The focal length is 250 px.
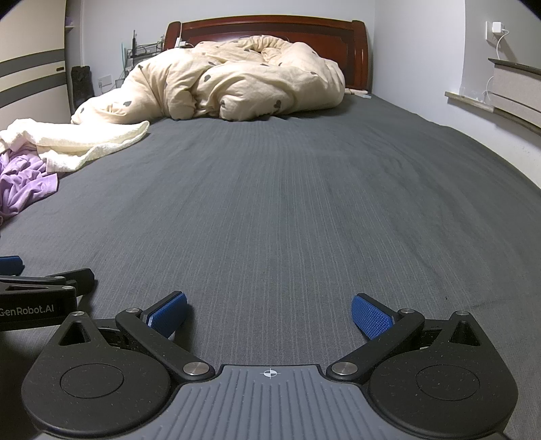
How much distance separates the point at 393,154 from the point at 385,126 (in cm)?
27.2

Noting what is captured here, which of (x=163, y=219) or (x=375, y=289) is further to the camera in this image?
(x=163, y=219)

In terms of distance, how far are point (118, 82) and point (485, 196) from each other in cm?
229.4

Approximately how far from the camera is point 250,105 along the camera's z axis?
546 millimetres

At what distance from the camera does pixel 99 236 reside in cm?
20.4

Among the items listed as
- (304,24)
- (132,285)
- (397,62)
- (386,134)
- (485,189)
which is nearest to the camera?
(132,285)

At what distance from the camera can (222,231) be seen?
0.215 m

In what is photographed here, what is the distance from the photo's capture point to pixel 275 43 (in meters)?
0.968

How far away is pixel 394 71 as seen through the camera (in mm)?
1169

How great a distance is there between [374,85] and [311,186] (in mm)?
1765

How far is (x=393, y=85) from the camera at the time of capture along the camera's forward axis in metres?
1.222

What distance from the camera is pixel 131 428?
31mm

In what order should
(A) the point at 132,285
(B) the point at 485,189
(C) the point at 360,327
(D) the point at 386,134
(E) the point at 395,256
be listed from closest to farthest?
(C) the point at 360,327, (A) the point at 132,285, (E) the point at 395,256, (B) the point at 485,189, (D) the point at 386,134

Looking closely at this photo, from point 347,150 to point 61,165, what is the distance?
20.08 inches

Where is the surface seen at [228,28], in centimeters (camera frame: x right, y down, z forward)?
(-30.0, -143.6, 131.6)

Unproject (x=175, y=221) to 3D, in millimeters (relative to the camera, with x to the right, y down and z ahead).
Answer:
(-90, -12, 225)

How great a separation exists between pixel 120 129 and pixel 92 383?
0.573 metres

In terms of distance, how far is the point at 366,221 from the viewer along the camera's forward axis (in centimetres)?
23.1

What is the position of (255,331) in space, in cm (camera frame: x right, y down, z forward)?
(-0.9, 5.6, 13.8)

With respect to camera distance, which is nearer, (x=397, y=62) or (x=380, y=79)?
(x=397, y=62)

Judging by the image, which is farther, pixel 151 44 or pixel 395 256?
pixel 151 44

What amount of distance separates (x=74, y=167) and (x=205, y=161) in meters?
0.263

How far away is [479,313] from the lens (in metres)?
0.138
